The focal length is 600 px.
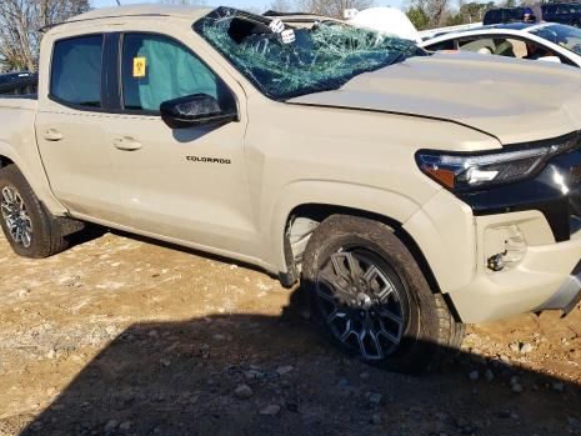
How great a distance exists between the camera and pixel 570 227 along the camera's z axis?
2.55 metres

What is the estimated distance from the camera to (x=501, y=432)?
2.63 metres

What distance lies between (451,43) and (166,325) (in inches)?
210

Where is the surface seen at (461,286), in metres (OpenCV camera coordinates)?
(0.74, 0.29, 2.58)

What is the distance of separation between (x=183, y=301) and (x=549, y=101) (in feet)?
8.93

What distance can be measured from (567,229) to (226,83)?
1.91m

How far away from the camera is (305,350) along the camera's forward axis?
11.3 ft

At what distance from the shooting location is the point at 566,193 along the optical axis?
2474mm

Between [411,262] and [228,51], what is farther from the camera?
[228,51]

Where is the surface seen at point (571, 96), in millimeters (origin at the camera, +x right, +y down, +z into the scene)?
(1376, -593, 2877)

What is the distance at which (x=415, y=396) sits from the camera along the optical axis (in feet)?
9.60

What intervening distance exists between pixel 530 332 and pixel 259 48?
2296 mm

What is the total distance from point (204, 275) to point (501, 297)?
2633mm

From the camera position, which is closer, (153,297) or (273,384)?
(273,384)

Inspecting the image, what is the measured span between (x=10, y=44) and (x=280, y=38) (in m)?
57.1

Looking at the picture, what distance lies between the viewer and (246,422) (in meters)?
2.89

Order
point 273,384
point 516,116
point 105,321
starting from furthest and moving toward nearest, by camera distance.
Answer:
point 105,321 > point 273,384 > point 516,116

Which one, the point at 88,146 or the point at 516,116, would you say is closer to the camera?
the point at 516,116

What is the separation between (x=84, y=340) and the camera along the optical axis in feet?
12.9

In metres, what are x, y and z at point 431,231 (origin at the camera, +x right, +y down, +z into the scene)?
(0.61, 0.06, 2.58)

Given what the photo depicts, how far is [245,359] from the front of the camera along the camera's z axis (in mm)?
3460

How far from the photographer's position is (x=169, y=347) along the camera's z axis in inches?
146

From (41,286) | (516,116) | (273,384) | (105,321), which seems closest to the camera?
(516,116)
